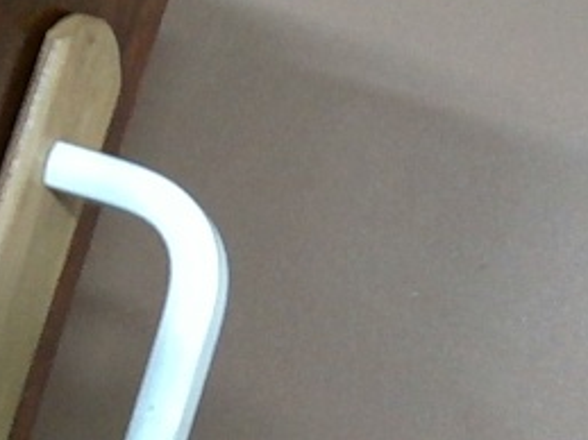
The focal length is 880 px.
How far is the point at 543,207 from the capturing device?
28.7 centimetres

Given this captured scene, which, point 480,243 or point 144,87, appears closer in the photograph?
point 480,243

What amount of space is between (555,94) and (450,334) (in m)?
0.088

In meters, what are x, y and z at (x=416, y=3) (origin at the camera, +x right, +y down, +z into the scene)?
(0.042, -0.073, 0.303)

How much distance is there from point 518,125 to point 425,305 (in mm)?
68

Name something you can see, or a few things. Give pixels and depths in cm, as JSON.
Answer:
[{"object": "handle bar", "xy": [162, 434], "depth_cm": 13.1}]

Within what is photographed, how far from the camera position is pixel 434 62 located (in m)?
0.299

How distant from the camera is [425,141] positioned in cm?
29.5

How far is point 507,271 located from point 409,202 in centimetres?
3.9

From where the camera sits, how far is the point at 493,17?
300 mm

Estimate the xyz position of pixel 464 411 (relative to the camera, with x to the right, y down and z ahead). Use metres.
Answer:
(0.056, 0.062, 0.279)

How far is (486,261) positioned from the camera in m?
0.286

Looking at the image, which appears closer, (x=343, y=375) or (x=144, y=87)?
(x=343, y=375)

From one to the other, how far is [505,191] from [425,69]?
4.9 cm

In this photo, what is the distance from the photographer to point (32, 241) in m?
0.150

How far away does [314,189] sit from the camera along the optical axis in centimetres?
29.6

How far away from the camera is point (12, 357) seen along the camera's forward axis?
5.98 inches
